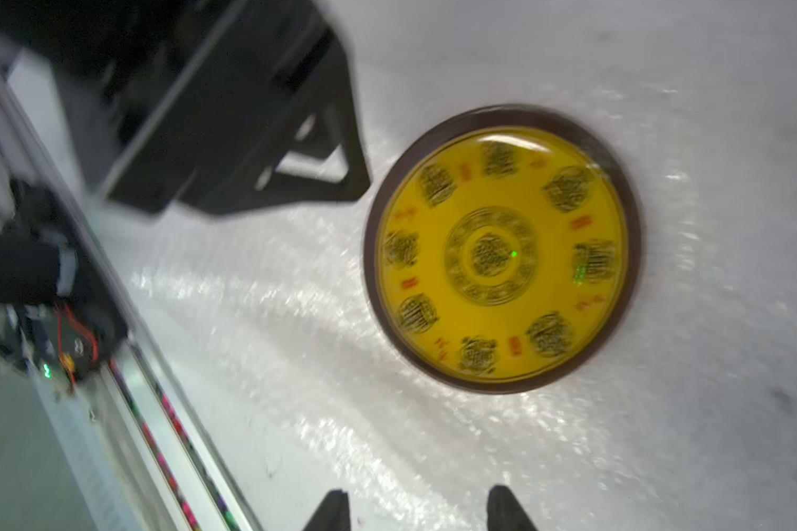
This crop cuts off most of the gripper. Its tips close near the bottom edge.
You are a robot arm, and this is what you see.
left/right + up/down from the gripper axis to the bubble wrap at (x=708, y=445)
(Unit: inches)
right by 5.7 inches, then down by 1.8 inches
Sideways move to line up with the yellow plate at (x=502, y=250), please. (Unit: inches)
right by 2.0 inches
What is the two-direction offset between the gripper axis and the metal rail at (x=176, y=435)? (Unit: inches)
left by 7.8 inches, then down by 5.0 inches
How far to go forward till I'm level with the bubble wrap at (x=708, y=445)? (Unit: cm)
about 6.8 centimetres
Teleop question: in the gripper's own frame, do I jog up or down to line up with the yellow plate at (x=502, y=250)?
up
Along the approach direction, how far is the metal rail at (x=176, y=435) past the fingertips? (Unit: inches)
about 6.1 inches
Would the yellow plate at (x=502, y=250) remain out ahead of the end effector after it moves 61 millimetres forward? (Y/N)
Y
